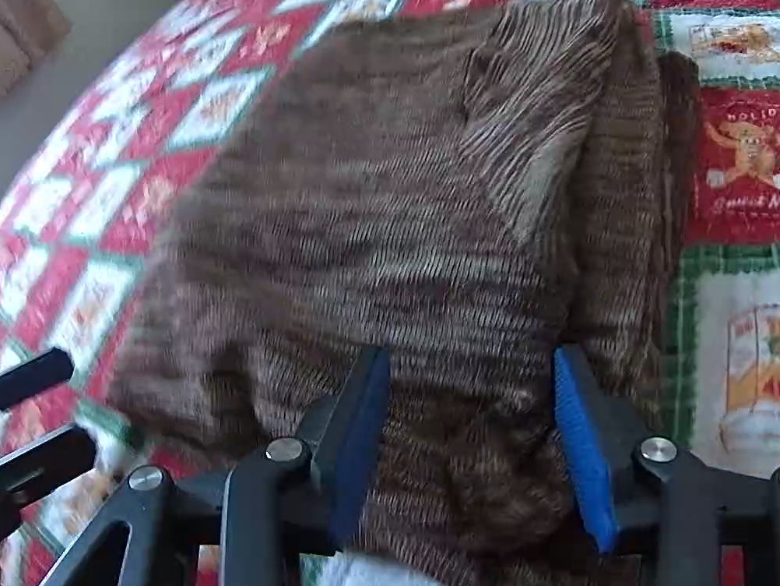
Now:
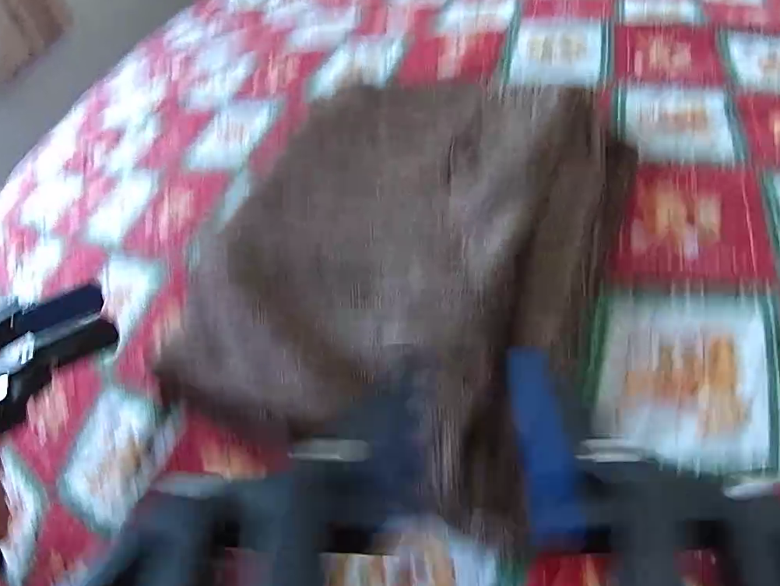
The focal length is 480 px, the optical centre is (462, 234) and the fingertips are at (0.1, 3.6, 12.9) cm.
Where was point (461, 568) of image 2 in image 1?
out of view
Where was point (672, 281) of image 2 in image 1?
[771, 233]
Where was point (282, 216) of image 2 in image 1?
[250, 188]
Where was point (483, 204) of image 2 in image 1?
[512, 130]
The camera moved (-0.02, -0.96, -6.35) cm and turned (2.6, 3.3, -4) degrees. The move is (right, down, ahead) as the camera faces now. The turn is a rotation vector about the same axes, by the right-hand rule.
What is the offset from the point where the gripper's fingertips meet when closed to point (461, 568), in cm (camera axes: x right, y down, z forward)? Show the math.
Match in image 1: out of view, so can't triangulate
Depth ≈ 14.1 cm
Right of the camera ≈ -0.1 cm
Down from the camera ≈ 11.9 cm
Offset = (right, down, depth) - fingertips = (-0.1, 11.9, 14.1) - (0.1, 3.6, 12.9) = (-0.2, 8.3, 1.2) cm
Would closing now pinch that exact spot? no
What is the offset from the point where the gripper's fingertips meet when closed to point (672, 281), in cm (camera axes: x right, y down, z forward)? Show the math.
Match in image 1: (771, 233)
Lens distortion: too large to triangulate
Depth ≈ 21.2 cm
Right of the camera ≈ 10.0 cm
Down from the camera ≈ 2.2 cm
Offset = (right, down, depth) - fingertips = (10.0, 2.2, 21.2) - (0.1, 3.6, 12.9) = (9.9, -1.4, 8.3) cm
Would closing now pinch that exact spot? no
